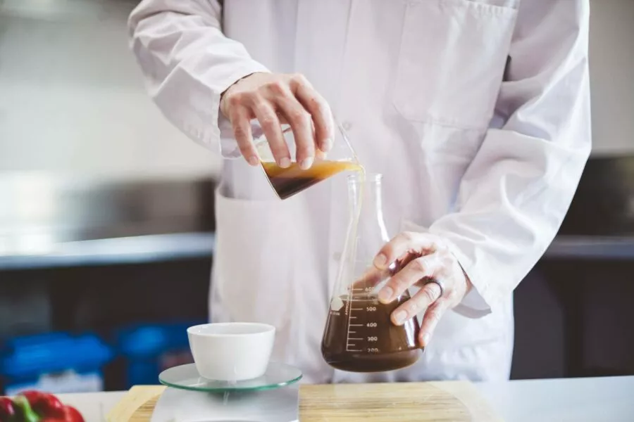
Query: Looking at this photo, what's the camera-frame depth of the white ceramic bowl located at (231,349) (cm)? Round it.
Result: It's 113 centimetres away.
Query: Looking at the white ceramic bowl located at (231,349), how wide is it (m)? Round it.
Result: Best guess: 0.09 metres.
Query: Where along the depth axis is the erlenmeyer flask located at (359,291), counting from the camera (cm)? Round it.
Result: It's roughly 120 centimetres from the lens.
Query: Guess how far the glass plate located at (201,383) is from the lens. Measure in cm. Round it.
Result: The depth is 113 centimetres.
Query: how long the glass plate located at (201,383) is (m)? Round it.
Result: Looks like 0.16 metres.
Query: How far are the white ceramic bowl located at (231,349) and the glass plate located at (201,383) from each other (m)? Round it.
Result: Roughly 0.05 metres in a straight line.
